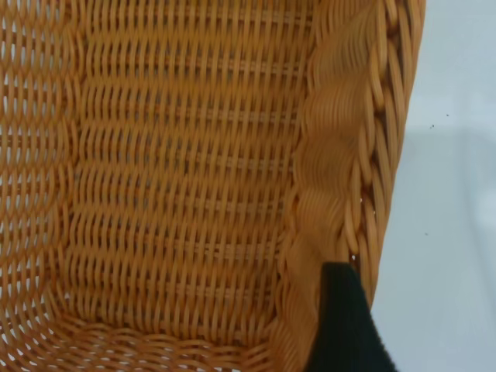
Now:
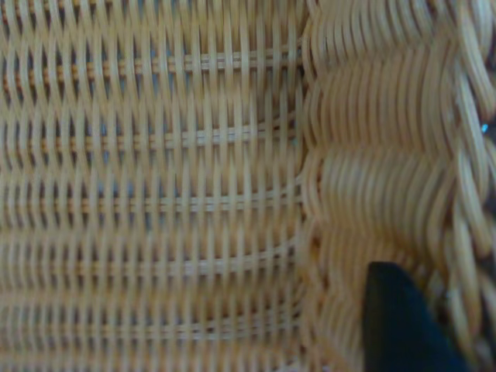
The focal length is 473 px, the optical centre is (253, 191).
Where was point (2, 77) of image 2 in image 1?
out of view
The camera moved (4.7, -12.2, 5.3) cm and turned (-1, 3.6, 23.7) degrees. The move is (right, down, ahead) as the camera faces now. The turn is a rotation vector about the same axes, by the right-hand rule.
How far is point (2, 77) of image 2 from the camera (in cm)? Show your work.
Match in image 1: out of view, so can't triangulate
Depth by eye ≈ 19.1 cm
